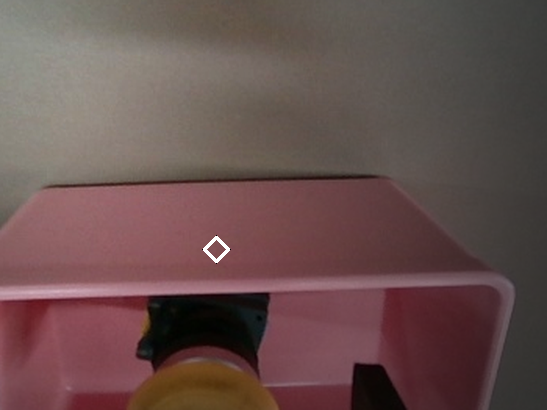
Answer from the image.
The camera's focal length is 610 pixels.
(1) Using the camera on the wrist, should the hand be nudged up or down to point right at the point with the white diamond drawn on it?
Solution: up
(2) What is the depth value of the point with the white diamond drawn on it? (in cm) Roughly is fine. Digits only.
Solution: 16
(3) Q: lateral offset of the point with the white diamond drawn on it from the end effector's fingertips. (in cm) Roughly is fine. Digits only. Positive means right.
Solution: 1
